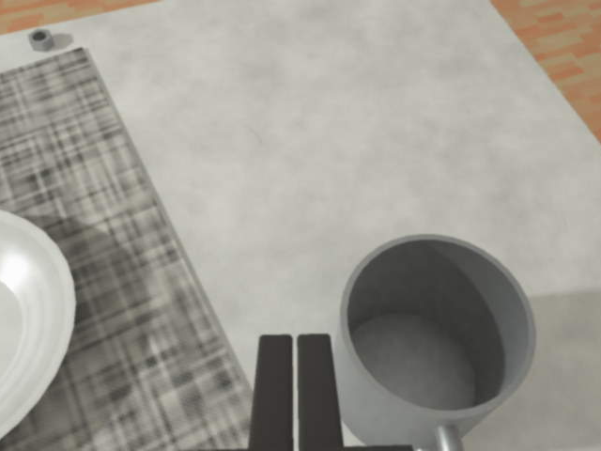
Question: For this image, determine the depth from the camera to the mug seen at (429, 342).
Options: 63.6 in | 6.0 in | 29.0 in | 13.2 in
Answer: 13.2 in

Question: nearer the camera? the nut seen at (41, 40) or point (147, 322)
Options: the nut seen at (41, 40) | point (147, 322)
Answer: point (147, 322)

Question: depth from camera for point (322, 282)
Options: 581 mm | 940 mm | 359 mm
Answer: 359 mm

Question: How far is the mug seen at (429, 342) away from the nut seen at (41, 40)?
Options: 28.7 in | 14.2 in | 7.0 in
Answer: 14.2 in

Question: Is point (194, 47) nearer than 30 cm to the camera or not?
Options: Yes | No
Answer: No

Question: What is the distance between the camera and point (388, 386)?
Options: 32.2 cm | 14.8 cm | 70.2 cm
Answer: 32.2 cm

